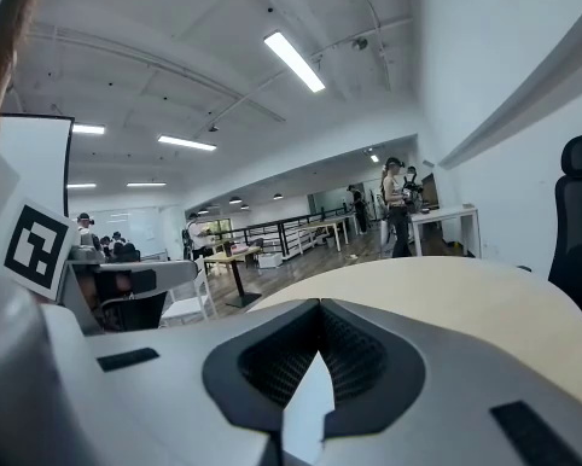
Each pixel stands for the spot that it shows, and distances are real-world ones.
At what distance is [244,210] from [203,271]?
4250 millimetres

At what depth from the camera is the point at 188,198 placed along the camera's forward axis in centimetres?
663.6

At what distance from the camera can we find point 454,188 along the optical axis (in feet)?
6.755

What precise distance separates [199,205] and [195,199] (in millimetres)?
400

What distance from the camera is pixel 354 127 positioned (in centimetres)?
304.5

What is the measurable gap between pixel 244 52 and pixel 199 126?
2497mm

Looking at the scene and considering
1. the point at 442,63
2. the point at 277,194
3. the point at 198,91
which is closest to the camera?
the point at 442,63

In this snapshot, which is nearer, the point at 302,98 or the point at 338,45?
the point at 338,45

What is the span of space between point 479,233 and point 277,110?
423.3 centimetres

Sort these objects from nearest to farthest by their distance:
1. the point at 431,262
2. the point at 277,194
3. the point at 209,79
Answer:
1. the point at 431,262
2. the point at 209,79
3. the point at 277,194

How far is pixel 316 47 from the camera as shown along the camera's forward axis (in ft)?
5.473

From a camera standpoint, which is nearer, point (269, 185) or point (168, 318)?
point (168, 318)

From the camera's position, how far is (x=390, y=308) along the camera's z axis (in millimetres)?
485

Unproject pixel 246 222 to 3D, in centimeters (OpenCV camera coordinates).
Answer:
(-143.0, -31.9, 590.4)

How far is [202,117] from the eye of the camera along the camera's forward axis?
3.516 m

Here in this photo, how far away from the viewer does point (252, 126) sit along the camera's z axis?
4.173 metres

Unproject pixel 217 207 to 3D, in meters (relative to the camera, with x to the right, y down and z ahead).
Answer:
(-2.457, -0.830, 5.976)

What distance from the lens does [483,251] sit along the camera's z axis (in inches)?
56.34

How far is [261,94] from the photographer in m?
2.849

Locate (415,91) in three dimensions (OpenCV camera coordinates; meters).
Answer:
(2.023, -2.358, 2.039)

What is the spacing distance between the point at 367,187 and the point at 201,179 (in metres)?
5.562

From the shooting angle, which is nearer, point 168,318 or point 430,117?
point 168,318

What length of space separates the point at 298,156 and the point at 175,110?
2.831 metres
